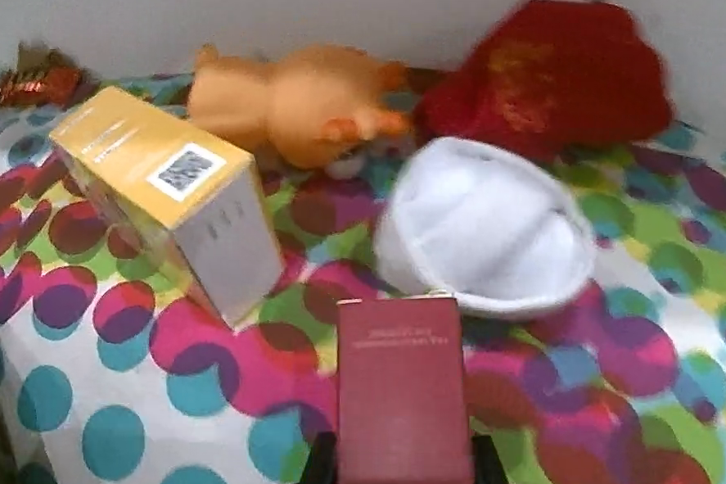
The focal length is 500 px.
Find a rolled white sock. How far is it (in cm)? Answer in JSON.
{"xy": [485, 232], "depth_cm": 12.4}
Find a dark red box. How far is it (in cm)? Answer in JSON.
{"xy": [403, 404], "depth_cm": 10.4}
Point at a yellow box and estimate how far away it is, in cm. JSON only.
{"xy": [166, 191], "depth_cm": 11.5}
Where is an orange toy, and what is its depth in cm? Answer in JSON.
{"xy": [297, 109], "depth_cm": 15.4}
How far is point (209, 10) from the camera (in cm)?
20.0
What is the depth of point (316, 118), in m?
0.15
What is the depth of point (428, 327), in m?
0.11
